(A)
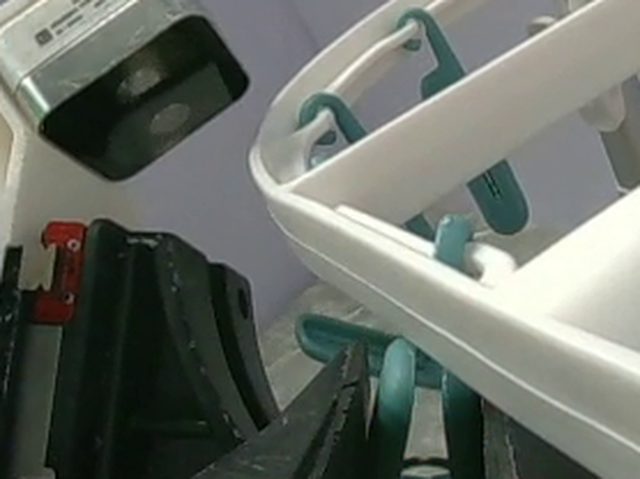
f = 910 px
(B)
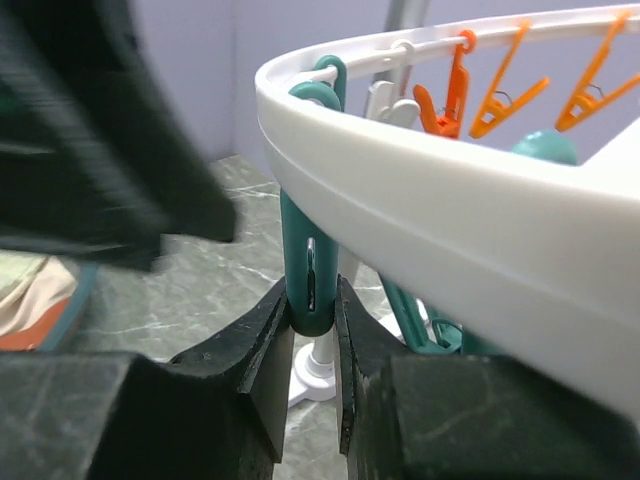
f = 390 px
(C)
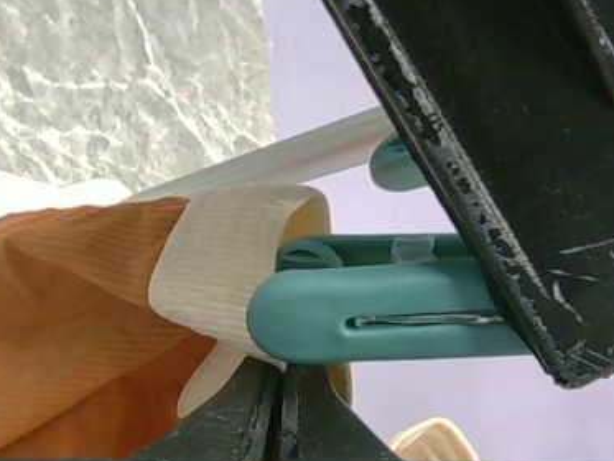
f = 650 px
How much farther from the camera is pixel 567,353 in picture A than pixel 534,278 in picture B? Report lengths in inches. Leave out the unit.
2.0
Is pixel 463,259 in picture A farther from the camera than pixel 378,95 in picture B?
no
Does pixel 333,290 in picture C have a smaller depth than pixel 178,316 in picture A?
yes
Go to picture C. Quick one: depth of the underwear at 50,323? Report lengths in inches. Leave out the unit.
6.3
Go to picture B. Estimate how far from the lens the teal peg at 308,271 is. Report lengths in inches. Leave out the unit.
4.5
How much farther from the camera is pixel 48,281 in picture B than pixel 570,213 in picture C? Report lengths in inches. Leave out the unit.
13.5
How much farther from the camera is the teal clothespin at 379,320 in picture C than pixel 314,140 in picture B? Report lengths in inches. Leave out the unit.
1.2
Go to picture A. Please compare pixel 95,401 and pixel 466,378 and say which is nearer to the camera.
pixel 466,378
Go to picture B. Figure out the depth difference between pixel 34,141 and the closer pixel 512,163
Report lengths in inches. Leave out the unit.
1.8
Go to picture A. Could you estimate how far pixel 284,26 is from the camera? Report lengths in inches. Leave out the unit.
35.7
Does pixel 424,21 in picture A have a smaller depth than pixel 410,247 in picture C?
no
